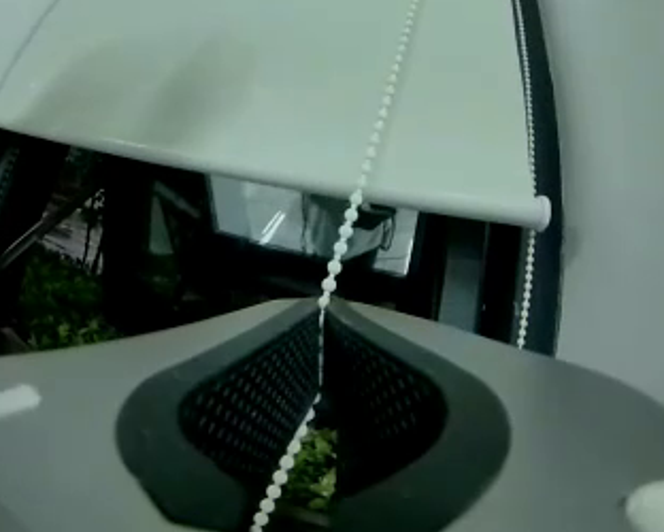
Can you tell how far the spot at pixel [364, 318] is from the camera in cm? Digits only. 10.2
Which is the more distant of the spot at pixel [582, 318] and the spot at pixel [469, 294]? spot at pixel [469, 294]
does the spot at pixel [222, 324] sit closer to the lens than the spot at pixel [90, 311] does Yes.
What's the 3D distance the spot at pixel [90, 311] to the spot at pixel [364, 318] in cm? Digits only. 100.7
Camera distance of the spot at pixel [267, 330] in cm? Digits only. 9.5
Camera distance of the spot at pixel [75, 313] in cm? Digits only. 77.7
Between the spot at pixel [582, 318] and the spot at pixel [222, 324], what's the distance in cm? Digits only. 20.9
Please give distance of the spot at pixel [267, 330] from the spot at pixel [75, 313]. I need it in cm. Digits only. 96.4
